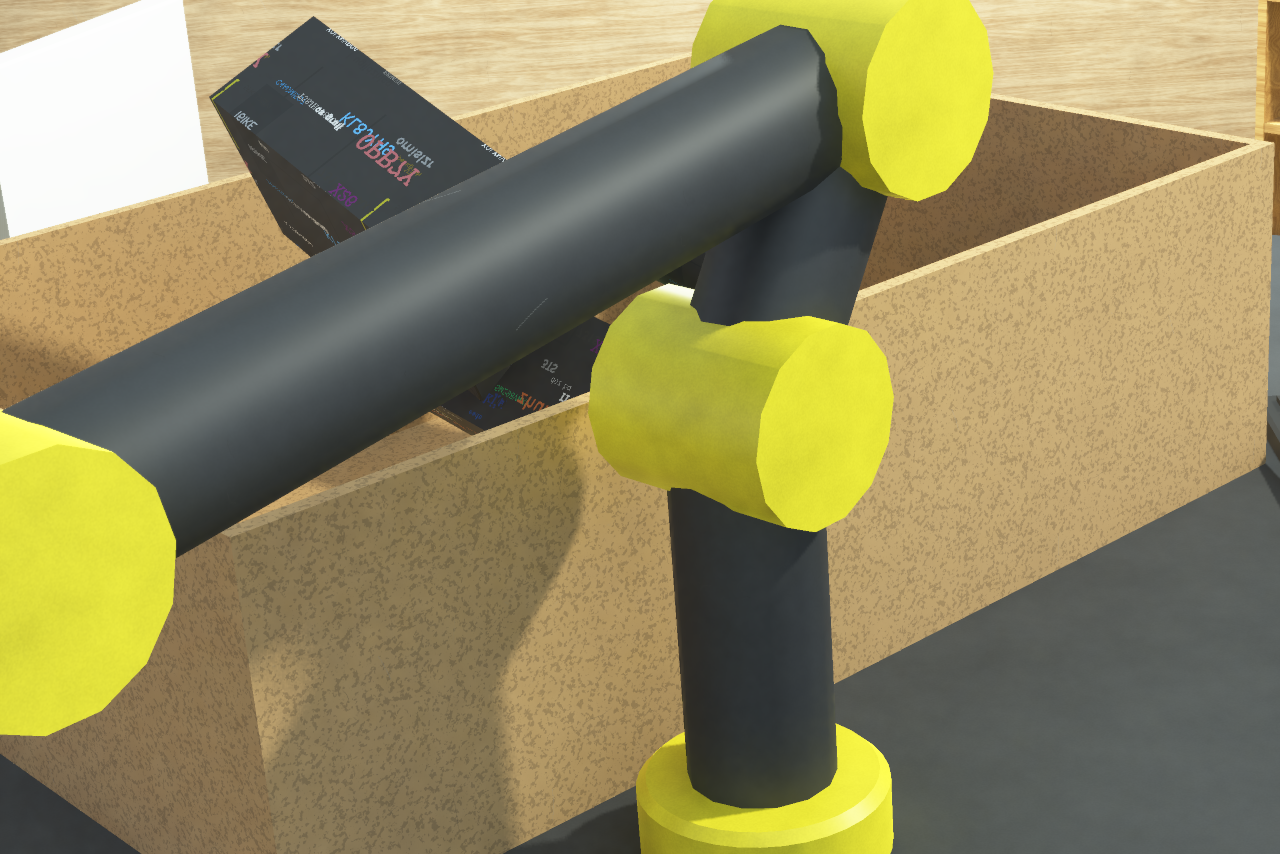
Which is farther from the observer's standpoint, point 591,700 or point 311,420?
point 591,700

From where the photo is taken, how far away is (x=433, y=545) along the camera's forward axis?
0.869 metres

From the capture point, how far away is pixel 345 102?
1.058 metres

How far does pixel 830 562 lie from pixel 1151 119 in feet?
9.651

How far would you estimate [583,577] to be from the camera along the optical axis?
92.3 cm

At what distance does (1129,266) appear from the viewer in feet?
3.643

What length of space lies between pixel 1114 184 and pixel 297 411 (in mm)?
691

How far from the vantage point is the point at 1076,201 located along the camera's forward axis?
4.138 ft

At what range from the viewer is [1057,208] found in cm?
127.3

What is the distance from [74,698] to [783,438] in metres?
0.293

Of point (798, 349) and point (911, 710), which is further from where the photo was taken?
point (911, 710)

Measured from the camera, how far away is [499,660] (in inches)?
35.61

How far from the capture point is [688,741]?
893 millimetres

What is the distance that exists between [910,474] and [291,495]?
1.257ft

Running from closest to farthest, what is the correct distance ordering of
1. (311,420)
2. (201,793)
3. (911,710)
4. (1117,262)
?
(311,420)
(201,793)
(911,710)
(1117,262)

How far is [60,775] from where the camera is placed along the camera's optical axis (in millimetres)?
989

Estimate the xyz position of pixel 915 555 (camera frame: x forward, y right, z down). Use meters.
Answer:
(1.056, 0.122, 0.057)

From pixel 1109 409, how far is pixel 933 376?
13.2 centimetres

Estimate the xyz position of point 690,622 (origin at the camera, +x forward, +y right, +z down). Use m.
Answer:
(0.865, 0.018, 0.071)

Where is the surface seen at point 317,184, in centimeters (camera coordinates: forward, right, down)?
(103.2, -14.0, -10.5)

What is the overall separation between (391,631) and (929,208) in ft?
1.891

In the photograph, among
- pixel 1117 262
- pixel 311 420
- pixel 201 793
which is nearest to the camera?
pixel 311 420
